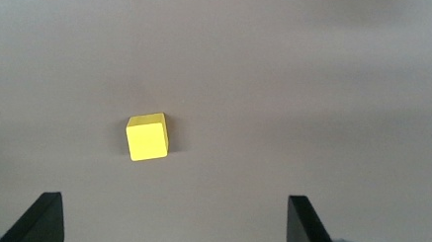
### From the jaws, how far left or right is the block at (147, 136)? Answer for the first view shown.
Left by 6.2 cm

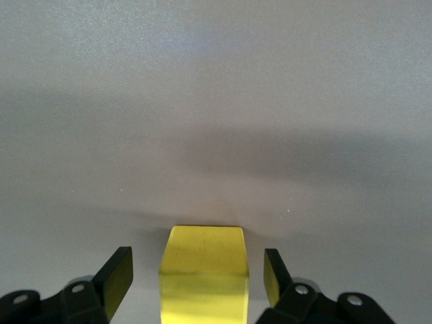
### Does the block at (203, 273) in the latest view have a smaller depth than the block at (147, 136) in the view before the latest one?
Yes

